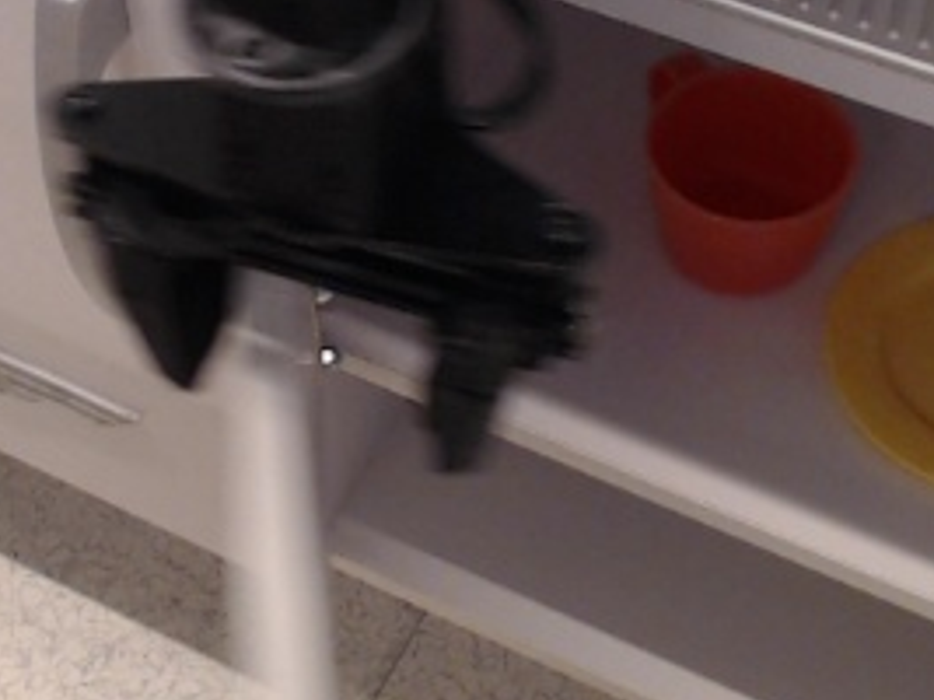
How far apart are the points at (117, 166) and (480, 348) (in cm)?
7.8
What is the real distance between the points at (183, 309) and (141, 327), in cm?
0.9
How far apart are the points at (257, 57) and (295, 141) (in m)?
0.025
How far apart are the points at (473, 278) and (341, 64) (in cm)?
6.0
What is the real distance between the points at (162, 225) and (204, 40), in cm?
6.6
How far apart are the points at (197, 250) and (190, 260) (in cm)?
0.7
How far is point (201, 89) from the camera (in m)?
0.399
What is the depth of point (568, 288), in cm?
38.8
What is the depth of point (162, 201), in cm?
40.5
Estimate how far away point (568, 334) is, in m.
0.386
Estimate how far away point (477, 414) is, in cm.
39.7
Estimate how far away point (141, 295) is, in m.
0.411
